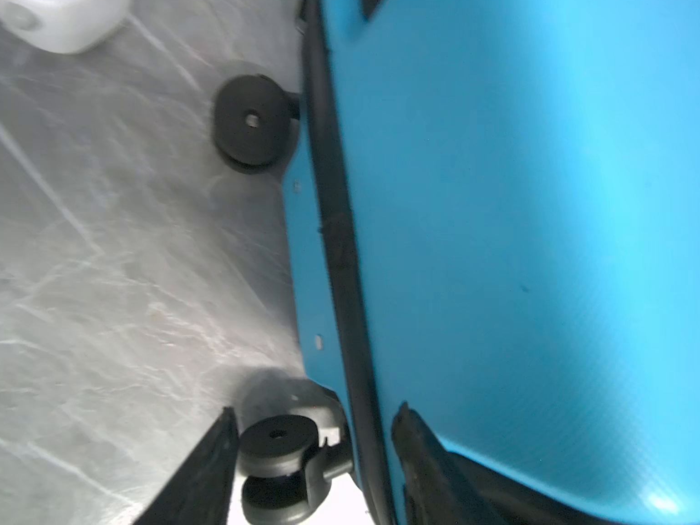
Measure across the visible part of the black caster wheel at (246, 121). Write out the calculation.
Actual size ≈ 5.7 cm
Opposite edges: (213, 111), (290, 136)
Size in the image = √((290 - 213)² + (136 - 111)²) = 81 px
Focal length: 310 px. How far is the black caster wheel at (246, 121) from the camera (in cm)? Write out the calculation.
Distance = focal length × actual size / size in the image = 310 × 5.7 / 81 = 21.8 cm
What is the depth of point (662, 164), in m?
0.065
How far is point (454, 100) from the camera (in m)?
0.079
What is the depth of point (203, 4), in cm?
26.5
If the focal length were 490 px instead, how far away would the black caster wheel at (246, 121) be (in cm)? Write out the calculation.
Distance = focal length × actual size / size in the image = 490 × 5.7 / 81 = 34.5 cm
